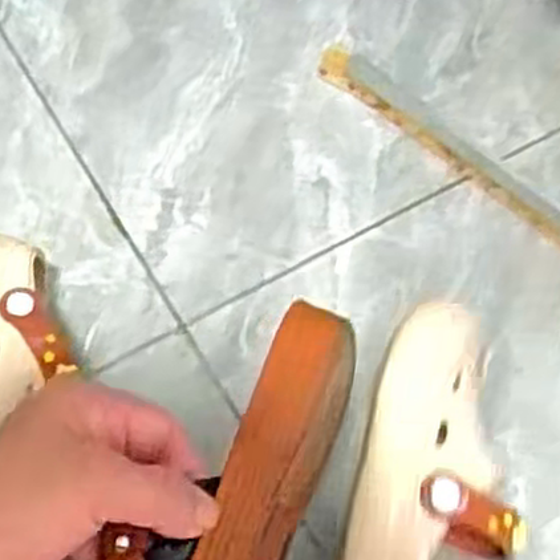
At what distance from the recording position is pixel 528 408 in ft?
1.80

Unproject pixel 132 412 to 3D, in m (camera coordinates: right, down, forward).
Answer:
(-0.055, 0.048, 0.355)

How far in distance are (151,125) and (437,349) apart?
0.888 ft

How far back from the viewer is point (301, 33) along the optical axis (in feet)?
2.27

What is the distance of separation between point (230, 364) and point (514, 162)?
0.751ft

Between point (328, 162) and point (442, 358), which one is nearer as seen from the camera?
point (442, 358)

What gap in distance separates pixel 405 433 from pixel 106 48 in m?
0.38

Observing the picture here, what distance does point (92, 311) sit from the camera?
58.6 centimetres

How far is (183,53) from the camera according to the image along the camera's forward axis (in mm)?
686

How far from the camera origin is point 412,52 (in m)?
0.68

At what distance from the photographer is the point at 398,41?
682 millimetres

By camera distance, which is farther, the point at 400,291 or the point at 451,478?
the point at 400,291

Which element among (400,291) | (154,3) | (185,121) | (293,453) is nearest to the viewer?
(293,453)

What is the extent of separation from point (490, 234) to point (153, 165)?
0.22 m

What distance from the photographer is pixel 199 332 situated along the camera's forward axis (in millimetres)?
576

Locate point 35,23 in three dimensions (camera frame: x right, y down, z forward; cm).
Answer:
(-18.3, -19.2, 70.6)

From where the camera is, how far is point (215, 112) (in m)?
0.66

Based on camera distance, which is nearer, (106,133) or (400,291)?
(400,291)

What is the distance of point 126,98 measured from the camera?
0.67m

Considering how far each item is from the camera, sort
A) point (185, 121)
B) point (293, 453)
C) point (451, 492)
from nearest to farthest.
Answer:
point (293, 453)
point (451, 492)
point (185, 121)

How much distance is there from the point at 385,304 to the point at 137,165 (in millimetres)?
190

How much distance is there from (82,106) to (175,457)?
366 millimetres

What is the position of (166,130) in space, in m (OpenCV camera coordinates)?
(-0.077, -0.102, 0.649)
